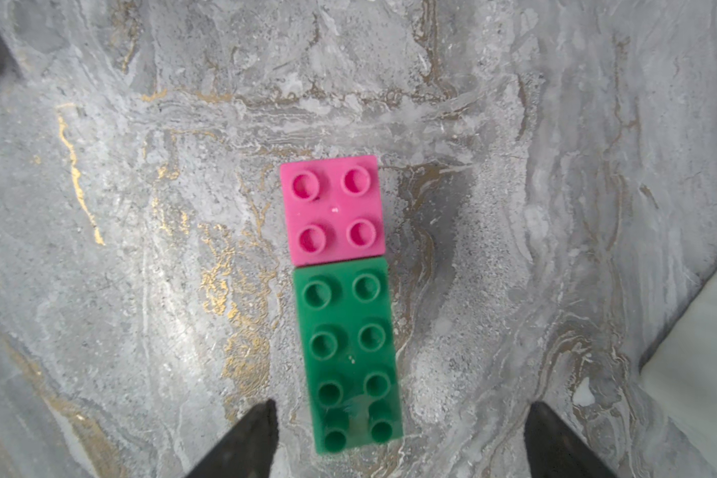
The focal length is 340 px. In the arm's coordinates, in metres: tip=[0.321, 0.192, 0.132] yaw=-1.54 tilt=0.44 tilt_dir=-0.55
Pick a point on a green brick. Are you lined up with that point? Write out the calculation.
Green brick: at (350, 352)
Where the gripper would land: (386, 377)
Error right in the image ≈ -0.013 m
Error up in the image ≈ 0.009 m
Image right, in the arm's axes = (cos(yaw), sin(yaw)) = (cos(-1.54), sin(-1.54)) = (0.031, -1.000)
Image up, in the arm's axes = (-sin(yaw), cos(yaw)) = (1.000, 0.031)
Move = error right × image right + error up × image up = -0.013 × (0.031, -1.000) + 0.009 × (1.000, 0.031) = (0.009, 0.013) m
New position = tip + move = (0.321, 0.192) + (0.009, 0.013) = (0.330, 0.205) m
Length of the move = √(0.009² + 0.013²) = 0.016 m
Lined up (within 0.02 m)? 0.016 < 0.02, so yes
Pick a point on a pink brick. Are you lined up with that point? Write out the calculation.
Pink brick: at (333, 209)
Where the gripper would land: (386, 377)
Error right in the image ≈ -0.017 m
Error up in the image ≈ 0.055 m
Image right, in the arm's axes = (cos(yaw), sin(yaw)) = (cos(-1.54), sin(-1.54)) = (0.031, -1.000)
Image up, in the arm's axes = (-sin(yaw), cos(yaw)) = (1.000, 0.031)
Move = error right × image right + error up × image up = -0.017 × (0.031, -1.000) + 0.055 × (1.000, 0.031) = (0.054, 0.019) m
New position = tip + move = (0.321, 0.192) + (0.054, 0.019) = (0.375, 0.211) m
Length of the move = √(0.054² + 0.019²) = 0.057 m
Lined up (within 0.02 m)? 0.057 ≥ 0.02, so no
